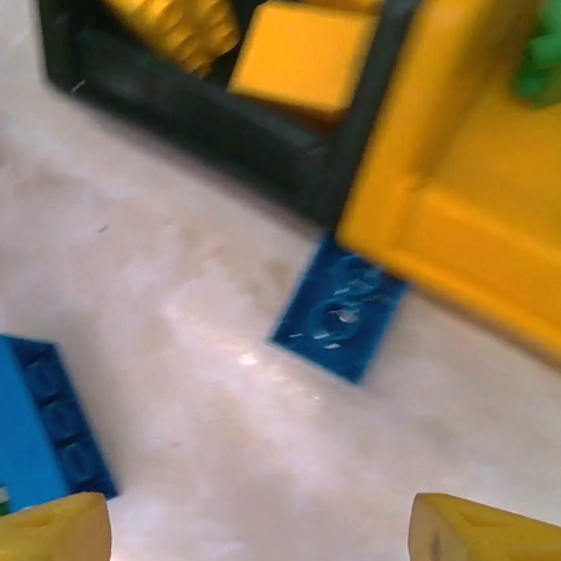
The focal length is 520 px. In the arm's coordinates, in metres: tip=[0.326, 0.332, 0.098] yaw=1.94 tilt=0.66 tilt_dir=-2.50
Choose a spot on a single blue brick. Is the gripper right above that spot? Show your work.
Single blue brick: pixel (343, 322)
Where the gripper would land: (309, 471)
Gap right in the image ≈ 0.014 m
Gap up in the image ≈ 0.047 m
Image right, in the arm's axes = (cos(yaw), sin(yaw)) = (cos(1.94), sin(1.94)) = (-0.361, 0.933)
Image up, in the arm's axes = (-sin(yaw), cos(yaw)) = (-0.933, -0.361)
Move = gap right × image right + gap up × image up = 0.014 × (-0.361, 0.933) + 0.047 × (-0.933, -0.361) = (-0.049, -0.004) m
Target = tip + move = (0.326, 0.332) + (-0.049, -0.004) = (0.277, 0.328) m
Distance to move = √((-0.049)² + (-0.004)²) = 0.049 m
Lined up (within 0.02 m)? 0.049 ≥ 0.02, so no
